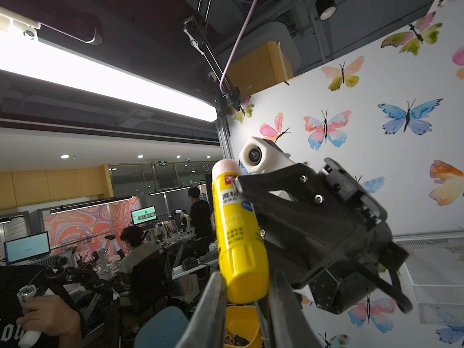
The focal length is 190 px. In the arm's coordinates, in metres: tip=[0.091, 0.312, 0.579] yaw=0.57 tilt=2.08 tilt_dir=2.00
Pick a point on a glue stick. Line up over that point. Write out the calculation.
Glue stick: pixel (243, 256)
Where the gripper would land: (243, 283)
Error right in the picture: about 0.004 m
Error up in the picture: about -0.005 m (measured parallel to the ground, though from here the point appears above the landing spot)
Picture right, in the arm's axes = (cos(yaw), sin(yaw)) = (cos(0.57), sin(0.57)) = (0.842, 0.540)
Picture up, in the arm's axes = (-sin(yaw), cos(yaw)) = (-0.540, 0.842)
Move = error right * picture right + error up * picture up = 0.004 * (0.842, 0.540) + (-0.005) * (-0.540, 0.842) = (0.006, -0.002) m
Target = tip + move = (0.091, 0.312) + (0.006, -0.002) = (0.097, 0.310) m
Distance to move = sqrt(0.006^2 + (-0.002)^2) = 0.006 m
Lined up before moving (within 0.02 m)? 0.006 < 0.02, so yes
